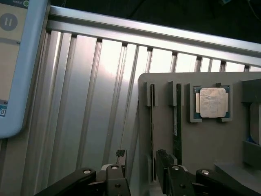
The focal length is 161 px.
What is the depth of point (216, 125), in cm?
24.6
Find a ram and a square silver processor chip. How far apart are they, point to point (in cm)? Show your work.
Ram: pixel (152, 122), depth ≈ 23.4 cm
Square silver processor chip: pixel (211, 102), depth ≈ 23.3 cm
Gap across the image ≈ 9.1 cm
Depth gap = 23.4 - 23.3 = 0.1 cm
Total distance = sqrt(gap across the image^2 + depth gap^2) = sqrt(9.1^2 + 0.1^2) = 9.1 cm
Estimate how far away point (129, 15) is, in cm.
107.5
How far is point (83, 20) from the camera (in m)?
0.248
